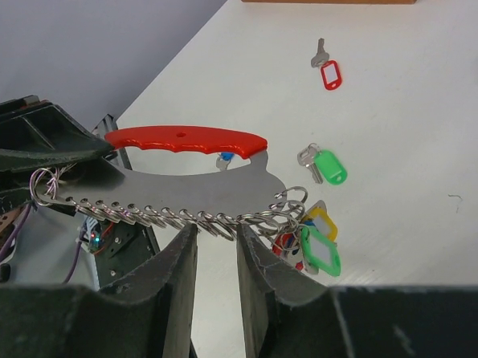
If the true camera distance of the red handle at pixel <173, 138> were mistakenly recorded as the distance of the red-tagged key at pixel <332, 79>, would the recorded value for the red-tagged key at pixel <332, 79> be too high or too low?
too low
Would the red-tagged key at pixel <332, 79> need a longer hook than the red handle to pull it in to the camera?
yes
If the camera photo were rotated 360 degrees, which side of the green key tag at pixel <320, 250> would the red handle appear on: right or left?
left
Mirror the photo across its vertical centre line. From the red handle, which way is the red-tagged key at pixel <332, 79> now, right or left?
left
